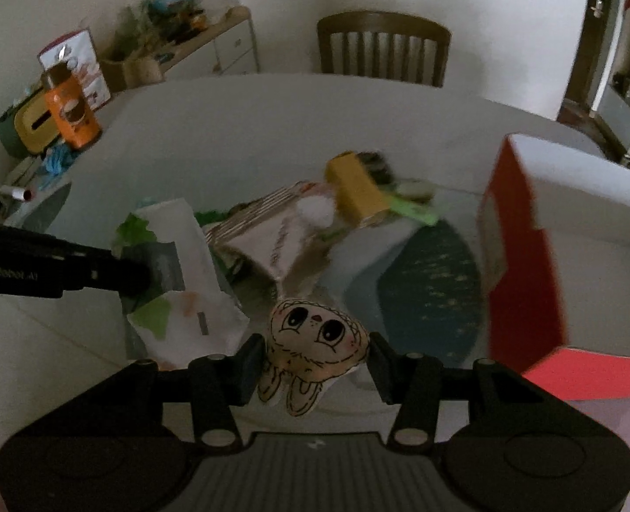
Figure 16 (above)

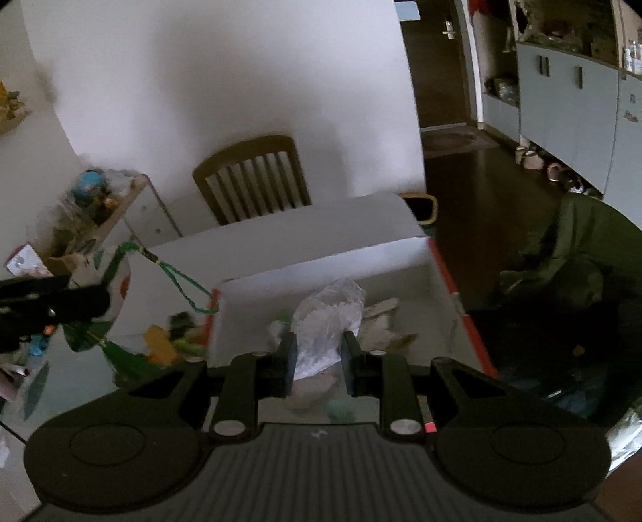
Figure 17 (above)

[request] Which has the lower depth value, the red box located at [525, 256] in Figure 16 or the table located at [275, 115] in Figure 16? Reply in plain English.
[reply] Looking at the red box located at [525, 256] in Figure 16 and the table located at [275, 115] in Figure 16, the camera sits closer to the red box.
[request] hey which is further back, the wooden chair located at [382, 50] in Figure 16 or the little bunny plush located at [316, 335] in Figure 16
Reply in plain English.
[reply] Of the wooden chair located at [382, 50] in Figure 16 and the little bunny plush located at [316, 335] in Figure 16, the more remote from the camera is the wooden chair.
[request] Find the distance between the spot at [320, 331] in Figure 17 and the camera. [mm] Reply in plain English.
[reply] The camera is separated from the spot at [320, 331] in Figure 17 by 130 mm.
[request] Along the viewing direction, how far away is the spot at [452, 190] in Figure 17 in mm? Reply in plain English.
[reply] The spot at [452, 190] in Figure 17 lies at roughly 1830 mm from the camera.
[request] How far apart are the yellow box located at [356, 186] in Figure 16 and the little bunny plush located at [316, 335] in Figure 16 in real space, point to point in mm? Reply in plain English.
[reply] The yellow box located at [356, 186] in Figure 16 and the little bunny plush located at [316, 335] in Figure 16 sit about 226 mm from each other.
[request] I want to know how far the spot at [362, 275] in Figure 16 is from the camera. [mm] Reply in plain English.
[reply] From where the picture was taken, the spot at [362, 275] in Figure 16 is about 302 mm away.
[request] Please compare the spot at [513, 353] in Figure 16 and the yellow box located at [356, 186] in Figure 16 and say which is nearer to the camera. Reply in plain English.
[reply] Between the spot at [513, 353] in Figure 16 and the yellow box located at [356, 186] in Figure 16, the one closer to the camera is the spot at [513, 353] in Figure 16.
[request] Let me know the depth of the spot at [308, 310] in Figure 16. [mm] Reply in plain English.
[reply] Looking through the camera, the spot at [308, 310] in Figure 16 is about 118 mm away.
